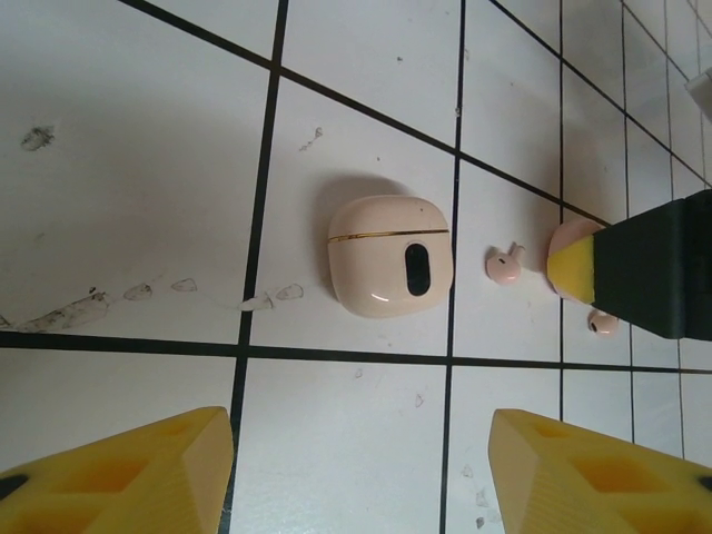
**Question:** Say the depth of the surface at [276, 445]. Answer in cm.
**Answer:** Somewhere near 14.6 centimetres.

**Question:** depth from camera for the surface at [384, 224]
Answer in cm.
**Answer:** Around 15.3 centimetres.

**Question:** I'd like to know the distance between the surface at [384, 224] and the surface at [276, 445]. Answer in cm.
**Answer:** It's about 8.3 centimetres.

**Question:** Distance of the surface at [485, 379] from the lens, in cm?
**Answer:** That's 21.5 centimetres.

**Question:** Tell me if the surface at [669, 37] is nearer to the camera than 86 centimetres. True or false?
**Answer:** True

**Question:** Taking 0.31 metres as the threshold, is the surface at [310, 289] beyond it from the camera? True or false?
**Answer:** False

